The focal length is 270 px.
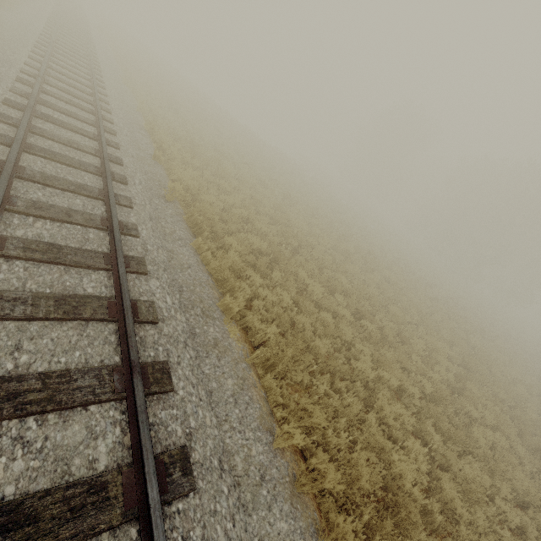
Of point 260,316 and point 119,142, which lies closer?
point 260,316

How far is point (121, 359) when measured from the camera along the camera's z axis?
338 cm

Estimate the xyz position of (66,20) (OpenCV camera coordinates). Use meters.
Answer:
(-14.95, -18.30, 19.81)

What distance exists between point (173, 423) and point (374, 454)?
3.83 meters

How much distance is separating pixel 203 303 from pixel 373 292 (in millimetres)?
9046

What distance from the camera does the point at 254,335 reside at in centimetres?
597

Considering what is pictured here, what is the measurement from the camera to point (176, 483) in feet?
8.86

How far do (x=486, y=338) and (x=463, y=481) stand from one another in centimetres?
1806

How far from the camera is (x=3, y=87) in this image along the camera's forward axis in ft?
23.0

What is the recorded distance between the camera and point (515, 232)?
33.9 metres

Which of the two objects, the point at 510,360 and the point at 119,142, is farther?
the point at 510,360

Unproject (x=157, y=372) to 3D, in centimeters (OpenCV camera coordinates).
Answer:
(-144, 130, 346)

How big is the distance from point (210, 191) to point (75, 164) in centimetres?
535

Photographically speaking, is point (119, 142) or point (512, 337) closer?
point (119, 142)

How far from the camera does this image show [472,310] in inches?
944

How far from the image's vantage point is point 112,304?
3828 mm

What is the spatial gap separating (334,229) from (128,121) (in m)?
13.0

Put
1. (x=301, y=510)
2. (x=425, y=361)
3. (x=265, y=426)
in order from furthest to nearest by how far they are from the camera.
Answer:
(x=425, y=361) → (x=265, y=426) → (x=301, y=510)

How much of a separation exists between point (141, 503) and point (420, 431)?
6651mm

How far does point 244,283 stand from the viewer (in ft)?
22.3

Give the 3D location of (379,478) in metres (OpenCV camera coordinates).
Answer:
(1.89, 3.58, 4.67)

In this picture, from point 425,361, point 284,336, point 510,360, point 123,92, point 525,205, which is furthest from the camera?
point 525,205
